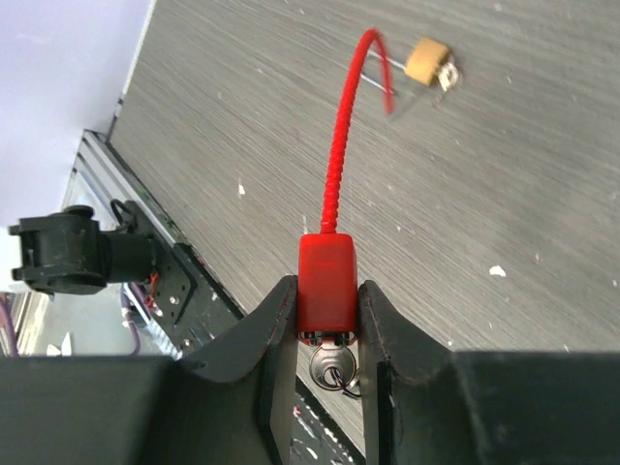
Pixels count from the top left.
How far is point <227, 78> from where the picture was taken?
48.2 centimeters.
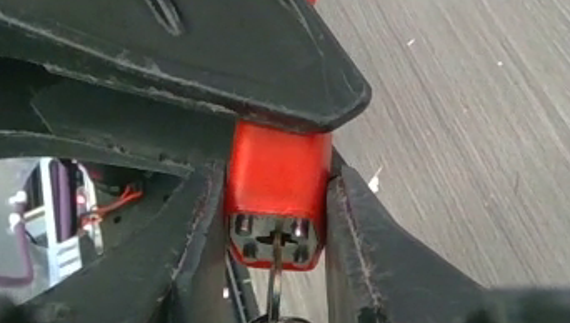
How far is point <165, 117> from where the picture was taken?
16.5 centimeters.
